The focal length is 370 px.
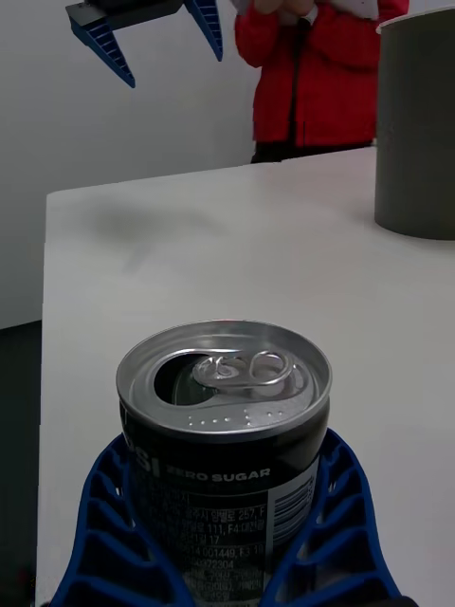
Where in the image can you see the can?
(225, 409)

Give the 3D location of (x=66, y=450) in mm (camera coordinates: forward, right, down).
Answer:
(199, -84, 77)

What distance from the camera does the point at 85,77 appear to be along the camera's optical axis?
1457mm

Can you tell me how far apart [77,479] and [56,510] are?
17mm

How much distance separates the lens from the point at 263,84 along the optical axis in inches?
42.17

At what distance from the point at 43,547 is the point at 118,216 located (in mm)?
536

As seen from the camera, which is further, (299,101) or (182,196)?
(299,101)

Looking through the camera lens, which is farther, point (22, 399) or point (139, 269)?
point (22, 399)

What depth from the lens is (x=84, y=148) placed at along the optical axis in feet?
5.127

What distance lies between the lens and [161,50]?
1.514 metres

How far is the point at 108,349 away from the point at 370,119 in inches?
44.44

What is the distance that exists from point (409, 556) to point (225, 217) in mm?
496

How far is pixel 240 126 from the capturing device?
1.759m

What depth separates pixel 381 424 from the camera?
0.670ft

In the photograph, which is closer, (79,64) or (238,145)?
(79,64)

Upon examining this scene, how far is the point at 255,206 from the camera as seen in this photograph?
628 millimetres

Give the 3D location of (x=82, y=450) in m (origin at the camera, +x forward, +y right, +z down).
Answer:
(0.198, -0.075, 0.077)

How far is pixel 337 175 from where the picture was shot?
0.809 m
